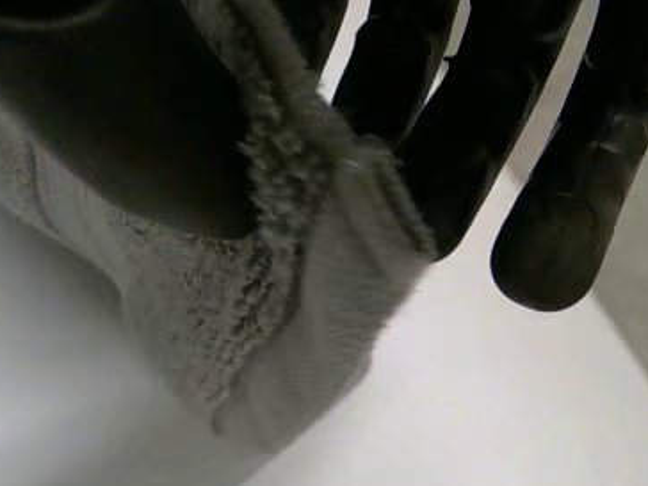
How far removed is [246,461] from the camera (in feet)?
1.140

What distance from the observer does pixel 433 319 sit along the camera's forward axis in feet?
1.718

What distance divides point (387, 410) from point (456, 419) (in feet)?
0.221

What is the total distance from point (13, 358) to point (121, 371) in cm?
5.0

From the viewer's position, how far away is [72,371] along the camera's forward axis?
0.315 metres

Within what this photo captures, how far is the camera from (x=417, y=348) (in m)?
0.490

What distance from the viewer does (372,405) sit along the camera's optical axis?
1.403 feet

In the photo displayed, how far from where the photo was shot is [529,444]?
0.512 m

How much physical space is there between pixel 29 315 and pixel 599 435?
1.565ft

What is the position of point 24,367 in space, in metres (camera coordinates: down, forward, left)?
(0.055, 0.303, 0.132)

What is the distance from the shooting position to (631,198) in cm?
70.5

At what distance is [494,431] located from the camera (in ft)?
1.616

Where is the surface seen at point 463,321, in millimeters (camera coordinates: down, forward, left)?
(62, 547, -109)

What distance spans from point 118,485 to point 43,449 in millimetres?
36

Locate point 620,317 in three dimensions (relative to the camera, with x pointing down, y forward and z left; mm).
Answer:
(79, 734, -312)

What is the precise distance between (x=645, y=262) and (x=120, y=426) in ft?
1.899

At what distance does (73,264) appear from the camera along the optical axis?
1.139ft
